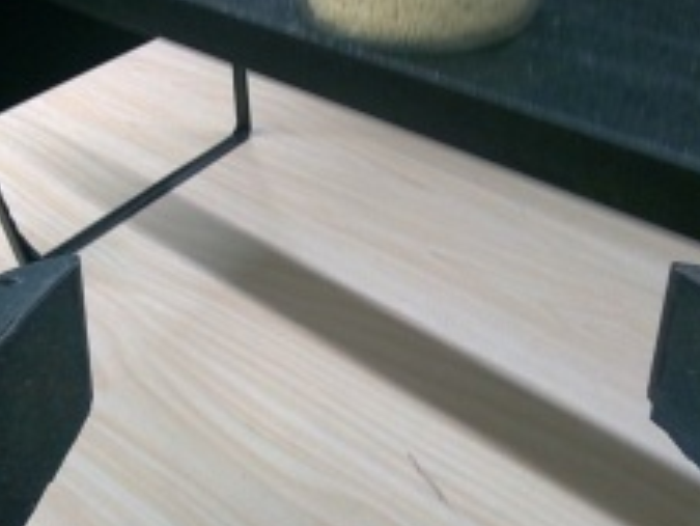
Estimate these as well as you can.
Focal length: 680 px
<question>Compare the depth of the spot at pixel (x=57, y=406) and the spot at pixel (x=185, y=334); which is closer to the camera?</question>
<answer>spot at pixel (x=57, y=406)</answer>
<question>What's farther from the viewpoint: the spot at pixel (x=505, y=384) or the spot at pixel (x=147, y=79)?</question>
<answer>spot at pixel (x=147, y=79)</answer>
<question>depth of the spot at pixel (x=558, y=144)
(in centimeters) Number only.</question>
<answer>13.2</answer>
